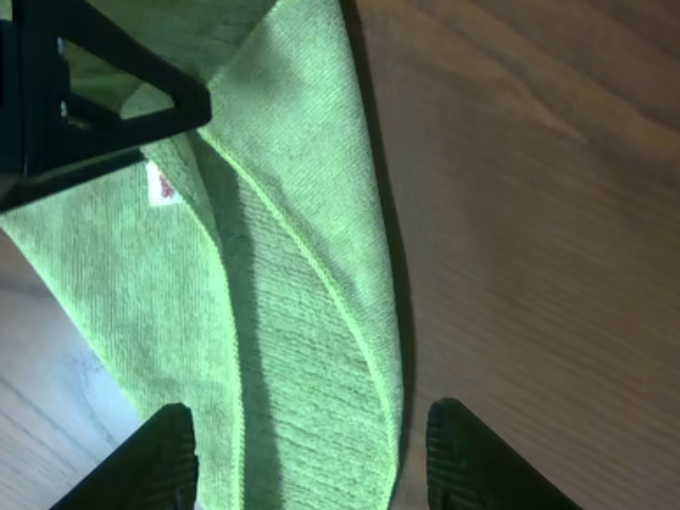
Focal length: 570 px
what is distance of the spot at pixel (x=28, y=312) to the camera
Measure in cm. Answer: 29.7 centimeters
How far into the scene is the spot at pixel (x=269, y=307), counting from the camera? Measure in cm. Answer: 27.8 centimeters
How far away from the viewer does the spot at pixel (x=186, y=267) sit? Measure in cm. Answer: 27.8 centimeters
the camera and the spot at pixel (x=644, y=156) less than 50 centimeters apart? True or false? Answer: true
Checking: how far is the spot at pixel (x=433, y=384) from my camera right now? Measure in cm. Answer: 27.3 centimeters
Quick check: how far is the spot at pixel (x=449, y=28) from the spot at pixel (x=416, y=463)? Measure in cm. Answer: 20.2 centimeters
